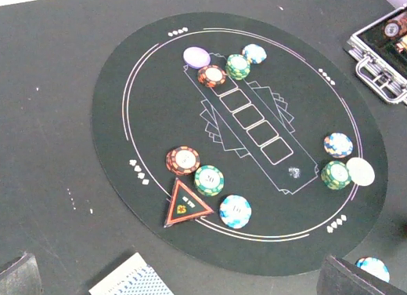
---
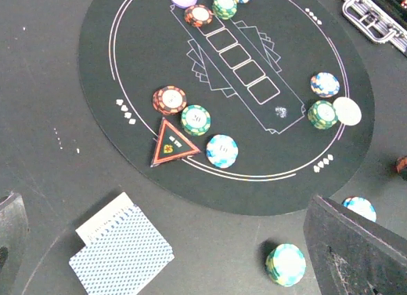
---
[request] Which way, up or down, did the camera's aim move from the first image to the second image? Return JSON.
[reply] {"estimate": "down"}
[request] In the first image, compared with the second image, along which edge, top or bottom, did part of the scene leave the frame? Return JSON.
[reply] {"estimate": "bottom"}
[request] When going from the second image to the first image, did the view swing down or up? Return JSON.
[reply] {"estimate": "up"}
